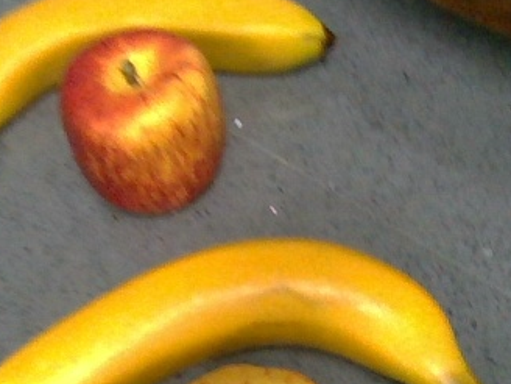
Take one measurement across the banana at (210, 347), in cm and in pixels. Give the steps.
Physical span ≈ 15.8 cm
Opposite edges: (5, 359), (453, 334)
Span in the image = sqrt((453 - 5)^2 + (359 - 334)^2) = 449 px
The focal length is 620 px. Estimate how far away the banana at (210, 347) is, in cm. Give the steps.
Depth = focal length * physical span / span in the image = 620 * 15.8 / 449 = 21.8 cm
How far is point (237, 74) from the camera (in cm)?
31.7
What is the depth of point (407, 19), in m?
0.319
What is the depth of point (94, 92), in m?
0.243
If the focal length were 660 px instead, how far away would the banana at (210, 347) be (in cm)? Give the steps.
Depth = focal length * physical span / span in the image = 660 * 15.8 / 449 = 23.2 cm
